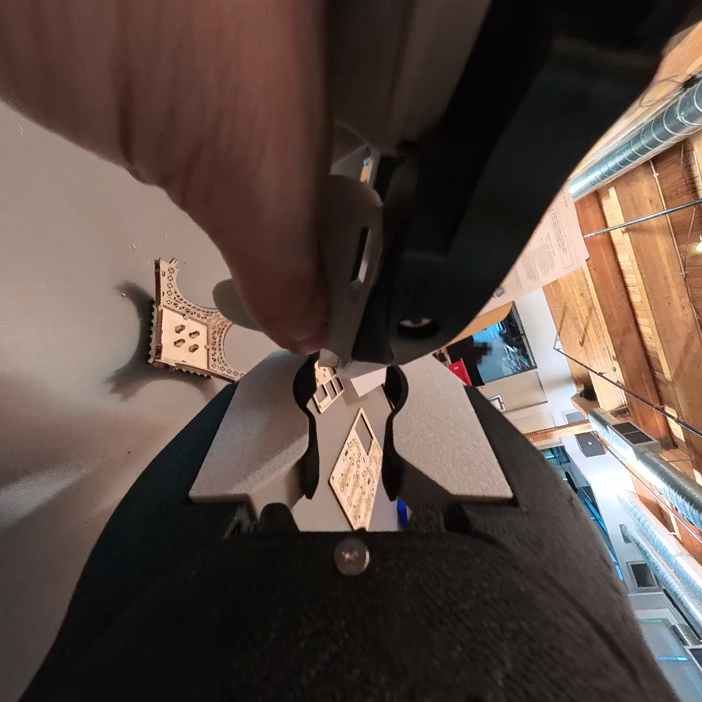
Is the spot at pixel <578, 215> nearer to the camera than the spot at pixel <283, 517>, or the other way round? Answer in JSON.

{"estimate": "spot at pixel <283, 517>"}

